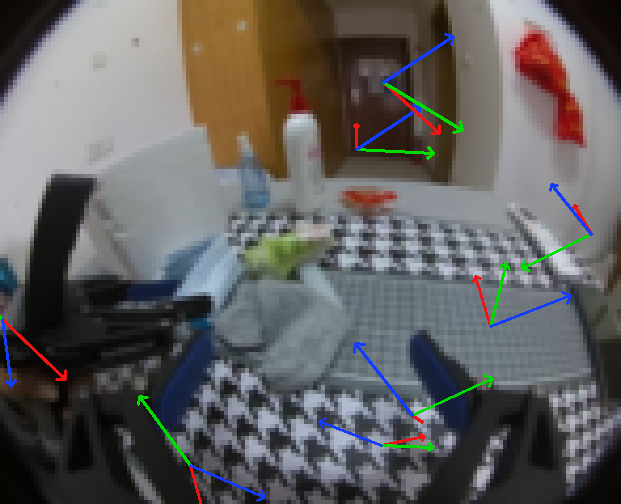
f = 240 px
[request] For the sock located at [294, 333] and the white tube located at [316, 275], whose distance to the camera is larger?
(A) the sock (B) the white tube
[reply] B
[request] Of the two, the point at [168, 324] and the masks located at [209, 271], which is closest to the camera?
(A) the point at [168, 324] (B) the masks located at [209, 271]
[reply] A
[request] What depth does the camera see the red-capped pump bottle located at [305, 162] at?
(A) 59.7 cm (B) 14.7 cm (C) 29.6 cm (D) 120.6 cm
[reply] C
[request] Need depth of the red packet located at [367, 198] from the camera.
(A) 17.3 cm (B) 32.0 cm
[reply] B
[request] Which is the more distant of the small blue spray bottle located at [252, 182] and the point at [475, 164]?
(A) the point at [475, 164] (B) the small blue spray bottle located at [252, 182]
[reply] A
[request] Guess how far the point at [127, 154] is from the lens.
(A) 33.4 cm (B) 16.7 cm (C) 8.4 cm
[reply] B
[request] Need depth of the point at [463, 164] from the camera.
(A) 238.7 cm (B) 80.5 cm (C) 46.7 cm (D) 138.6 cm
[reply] D
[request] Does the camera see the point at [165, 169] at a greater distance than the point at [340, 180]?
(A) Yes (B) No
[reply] B
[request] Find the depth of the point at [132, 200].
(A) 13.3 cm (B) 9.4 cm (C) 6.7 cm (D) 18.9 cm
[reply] D
